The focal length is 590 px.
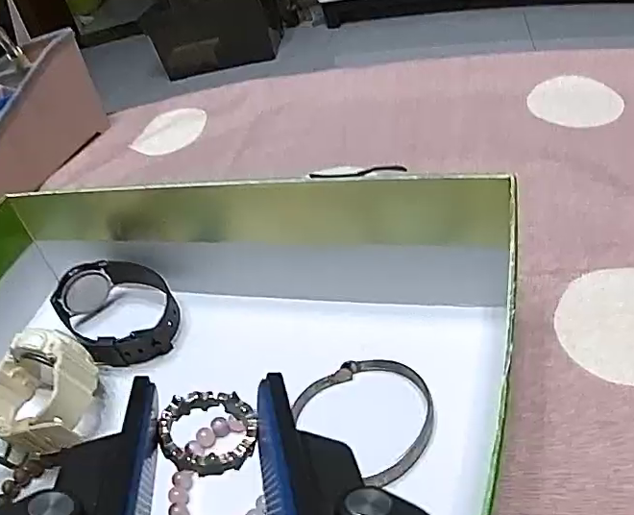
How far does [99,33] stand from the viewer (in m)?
2.529

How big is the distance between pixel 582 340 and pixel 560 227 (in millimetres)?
77

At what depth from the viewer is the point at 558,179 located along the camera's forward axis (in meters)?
0.327

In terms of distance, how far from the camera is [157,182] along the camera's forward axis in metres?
0.424

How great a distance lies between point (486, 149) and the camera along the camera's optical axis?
364mm

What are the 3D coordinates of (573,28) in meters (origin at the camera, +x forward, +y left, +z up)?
(1.464, -0.741, 0.622)

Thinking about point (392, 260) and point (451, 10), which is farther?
point (451, 10)

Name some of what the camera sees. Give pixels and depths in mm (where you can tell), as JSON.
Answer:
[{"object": "cream watch", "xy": [40, 388]}, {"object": "green box", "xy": [269, 208], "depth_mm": 260}, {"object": "silver bangle", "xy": [399, 417]}, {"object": "black watch", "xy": [120, 316]}, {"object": "gold stretch bracelet", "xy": [207, 436]}, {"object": "pink bead bracelet", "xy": [211, 499]}]

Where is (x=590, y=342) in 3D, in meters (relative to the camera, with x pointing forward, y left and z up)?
(0.240, -0.122, -0.037)

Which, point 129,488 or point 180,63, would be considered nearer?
point 129,488

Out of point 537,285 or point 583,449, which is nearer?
point 583,449

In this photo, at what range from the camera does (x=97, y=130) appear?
0.520 meters

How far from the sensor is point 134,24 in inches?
97.21

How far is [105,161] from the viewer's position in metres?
0.467

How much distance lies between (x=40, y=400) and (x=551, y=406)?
0.810 ft

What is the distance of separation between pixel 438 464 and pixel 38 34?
9.039ft

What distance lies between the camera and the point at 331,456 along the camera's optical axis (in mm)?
98

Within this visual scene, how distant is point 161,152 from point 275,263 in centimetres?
22.1
